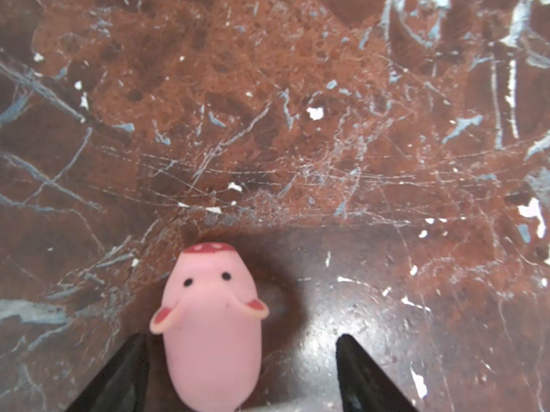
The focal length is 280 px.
Q: Could you estimate how far the pink pig at (210, 329) is from the fingertips of the gripper? (Unit: centimeters) Just the number.
A: 2.2
